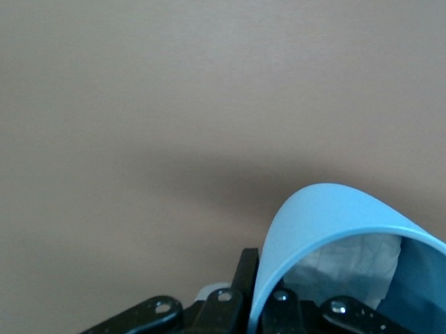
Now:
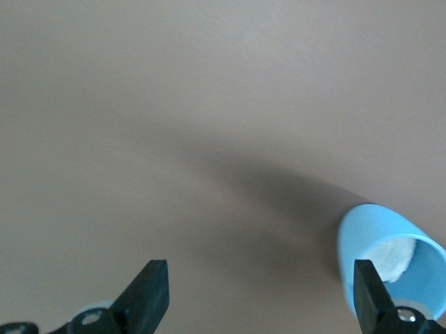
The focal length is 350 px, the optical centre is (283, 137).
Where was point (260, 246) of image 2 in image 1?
[218, 224]
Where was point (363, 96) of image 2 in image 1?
[319, 3]
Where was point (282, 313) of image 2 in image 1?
hidden
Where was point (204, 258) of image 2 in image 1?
[148, 252]
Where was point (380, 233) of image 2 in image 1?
moved
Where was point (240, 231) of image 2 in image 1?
[187, 209]
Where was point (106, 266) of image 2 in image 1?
[19, 283]
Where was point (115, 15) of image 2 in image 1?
out of view
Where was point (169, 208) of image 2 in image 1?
[90, 192]
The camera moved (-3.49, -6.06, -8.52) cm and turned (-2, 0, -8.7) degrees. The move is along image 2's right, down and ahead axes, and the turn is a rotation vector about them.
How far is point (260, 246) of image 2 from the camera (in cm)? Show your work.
Same point in image 1: (218, 224)
Lens distortion: small
Without the rotation = (218, 224) rotated by (2, 0, 8.7) degrees = (207, 200)
Parallax in x = 207 − 260 = -53 px
Pixels from centre = 207 − 283 = -76 px
Depth = (focal length × move right − pixels from centre × move ahead) ÷ parallax = (350 × (-3.49) − (-76) × (-8.52)) ÷ (-53) = (-1221.5 − 647.52) ÷ (-53) = -1869.02 ÷ (-53) = 35.3 cm
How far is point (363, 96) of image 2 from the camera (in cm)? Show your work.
Same point in image 1: (319, 3)
Lens distortion: small
Without the rotation = (319, 3) rotated by (2, 0, 8.7) degrees = (341, -4)
Parallax in y = -4 − 96 = -100 px
Pixels from centre = -4 − 137 = -141 px
Depth = (focal length × move down − pixels from centre × move ahead) ÷ parallax = (350 × (-6.06) − (-141) × (-8.52)) ÷ (-100) = (-2121 − 1201.32) ÷ (-100) = -3322.32 ÷ (-100) = 33.2 cm
